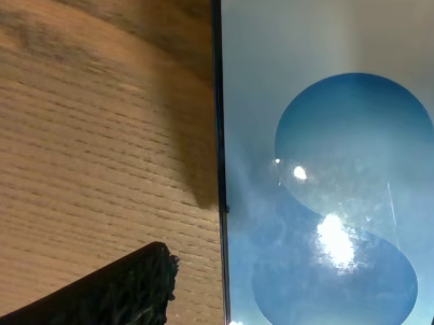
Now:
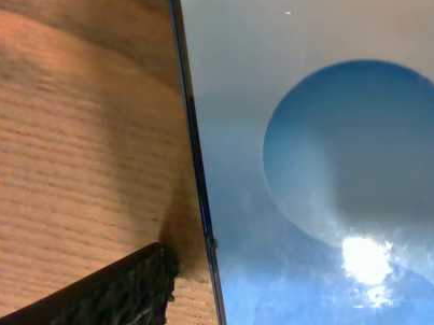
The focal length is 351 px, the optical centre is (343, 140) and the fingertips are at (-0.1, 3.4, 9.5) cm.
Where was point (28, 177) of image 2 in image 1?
[67, 143]
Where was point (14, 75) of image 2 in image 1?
[66, 58]
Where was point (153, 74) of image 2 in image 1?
[187, 67]
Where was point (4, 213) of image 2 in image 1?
[43, 173]
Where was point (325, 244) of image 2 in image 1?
[318, 215]
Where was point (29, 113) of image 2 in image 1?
[76, 90]
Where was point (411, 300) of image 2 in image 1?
[383, 264]
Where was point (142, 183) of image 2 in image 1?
[167, 155]
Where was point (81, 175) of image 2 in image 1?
[114, 145]
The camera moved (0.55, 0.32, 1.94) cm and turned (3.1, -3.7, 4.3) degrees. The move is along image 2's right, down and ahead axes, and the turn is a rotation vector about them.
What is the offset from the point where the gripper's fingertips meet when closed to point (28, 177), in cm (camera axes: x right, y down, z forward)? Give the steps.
In image 1: (67, 143)
Lens distortion: small
With the camera's turn undone = (67, 143) rotated by (-3.1, 3.7, -4.3) degrees = (103, 180)
Parallax in x = 103 - 28 = 75 px
Pixels from centre = 103 - 343 = -240 px
Depth = (focal length · move right - pixels from centre · move ahead) / parallax = (351 · 0.55 - (-240) · 1.94) / 75 = (193.05 - (-465.6)) / 75 = 658.65 / 75 = 8.8 cm
Right of the camera = (x - centre x) · depth / focal length = (28 - 343) · 8.8 / 351 = -7.9 cm
Down from the camera = (y - centre y) · depth / focal length = (177 - 140) · 8.8 / 351 = 0.9 cm
From the fingertips = (right, down, depth) - fingertips = (-7.9, 0.9, 8.8) - (-0.1, 3.4, 9.5) = (-7.8, -2.5, -0.7) cm
Would the fingertips close on that exact spot? no
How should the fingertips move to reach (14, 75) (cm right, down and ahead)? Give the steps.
In image 1: (66, 58)
Lens distortion: small
With the camera's turn undone = (66, 58) rotated by (-3.1, 3.7, -4.3) degrees = (99, 100)
Parallax in x = 99 - 14 = 85 px
Pixels from centre = 99 - 343 = -244 px
Depth = (focal length · move right - pixels from centre · move ahead) / parallax = (351 · 0.55 - (-244) · 1.94) / 85 = (193.05 - (-473.36)) / 85 = 666.41 / 85 = 7.8 cm
Right of the camera ≈ -7.5 cm
Down from the camera ≈ -1.5 cm
From the fingertips = (right, down, depth) - fingertips = (-7.5, -1.5, 7.8) - (-0.1, 3.4, 9.5) = (-7.4, -4.9, -1.7) cm
Would the fingertips close on that exact spot? no
